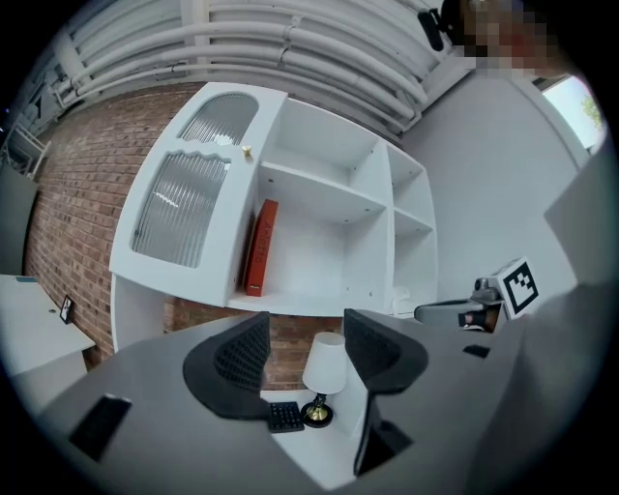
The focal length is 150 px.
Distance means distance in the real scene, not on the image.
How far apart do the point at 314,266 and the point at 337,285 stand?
0.415ft

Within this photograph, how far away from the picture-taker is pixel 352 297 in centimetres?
50.1

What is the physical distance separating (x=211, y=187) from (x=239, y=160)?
8.7 centimetres

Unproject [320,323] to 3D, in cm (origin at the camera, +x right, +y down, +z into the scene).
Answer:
(5.2, 34.8, 59.9)

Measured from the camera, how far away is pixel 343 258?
24.01 inches

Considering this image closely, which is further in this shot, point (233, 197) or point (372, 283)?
point (372, 283)

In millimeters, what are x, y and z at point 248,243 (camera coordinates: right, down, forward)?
(-173, -6, 396)

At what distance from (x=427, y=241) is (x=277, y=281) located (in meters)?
0.63

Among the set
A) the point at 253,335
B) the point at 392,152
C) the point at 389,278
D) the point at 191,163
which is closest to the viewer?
the point at 253,335

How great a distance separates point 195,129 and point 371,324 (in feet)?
1.71

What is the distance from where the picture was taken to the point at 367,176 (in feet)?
1.78

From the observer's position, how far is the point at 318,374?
375mm

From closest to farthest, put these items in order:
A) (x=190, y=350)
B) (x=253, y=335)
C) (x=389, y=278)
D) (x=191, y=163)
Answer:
(x=190, y=350) → (x=253, y=335) → (x=191, y=163) → (x=389, y=278)

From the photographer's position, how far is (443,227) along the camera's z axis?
2.336 feet

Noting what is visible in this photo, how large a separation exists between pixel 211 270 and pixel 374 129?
4.805ft

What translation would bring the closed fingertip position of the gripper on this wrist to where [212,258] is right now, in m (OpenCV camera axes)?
(-0.186, -0.028, 0.130)

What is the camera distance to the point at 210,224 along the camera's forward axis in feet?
0.81

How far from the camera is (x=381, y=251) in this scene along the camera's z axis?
1.352ft

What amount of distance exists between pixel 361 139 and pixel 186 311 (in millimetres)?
980

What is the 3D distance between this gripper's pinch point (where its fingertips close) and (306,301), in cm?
30.2

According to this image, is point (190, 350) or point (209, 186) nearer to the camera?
point (190, 350)

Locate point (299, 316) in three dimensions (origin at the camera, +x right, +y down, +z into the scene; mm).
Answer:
(-40, 301, 576)

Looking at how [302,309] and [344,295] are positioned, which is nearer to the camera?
[302,309]

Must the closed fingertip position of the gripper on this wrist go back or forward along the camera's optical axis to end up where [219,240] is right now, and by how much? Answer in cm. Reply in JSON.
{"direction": "forward", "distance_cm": 13.8}

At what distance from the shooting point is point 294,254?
54.8 cm

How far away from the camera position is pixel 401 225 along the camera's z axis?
0.53m

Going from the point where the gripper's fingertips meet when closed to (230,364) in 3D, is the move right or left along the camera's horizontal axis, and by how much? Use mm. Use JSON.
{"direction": "left", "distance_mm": 43}
